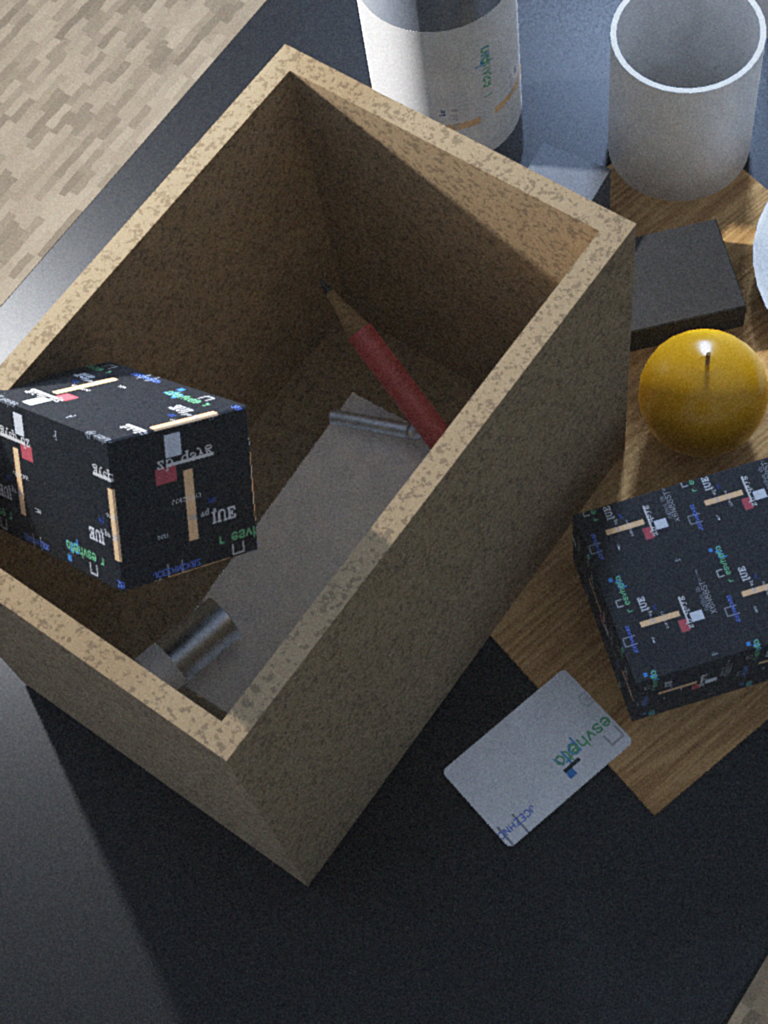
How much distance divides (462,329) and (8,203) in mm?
1281

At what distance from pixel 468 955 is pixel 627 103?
0.481 metres

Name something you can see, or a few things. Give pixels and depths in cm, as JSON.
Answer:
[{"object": "battery", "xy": [190, 644], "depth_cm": 84.4}, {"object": "marker", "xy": [388, 370], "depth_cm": 88.0}]

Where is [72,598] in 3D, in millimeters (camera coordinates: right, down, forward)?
(-167, 46, 899)

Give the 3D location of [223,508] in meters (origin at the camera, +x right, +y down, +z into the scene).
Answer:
(-0.068, -0.001, 0.708)

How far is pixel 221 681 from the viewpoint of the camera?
0.862 m

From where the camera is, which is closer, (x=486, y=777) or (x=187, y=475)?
(x=187, y=475)

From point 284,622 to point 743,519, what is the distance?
9.55 inches

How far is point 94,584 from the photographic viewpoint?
912 millimetres

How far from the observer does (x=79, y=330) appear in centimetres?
77.1

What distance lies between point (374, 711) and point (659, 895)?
0.585ft

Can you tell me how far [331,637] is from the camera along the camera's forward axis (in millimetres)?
691

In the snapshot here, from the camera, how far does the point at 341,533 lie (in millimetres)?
891

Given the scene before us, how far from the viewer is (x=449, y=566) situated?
2.557 ft

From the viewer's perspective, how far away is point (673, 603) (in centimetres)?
84.3

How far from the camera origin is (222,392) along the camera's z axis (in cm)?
92.3

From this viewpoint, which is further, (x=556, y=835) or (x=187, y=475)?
(x=556, y=835)

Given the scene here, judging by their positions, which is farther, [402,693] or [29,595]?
[402,693]
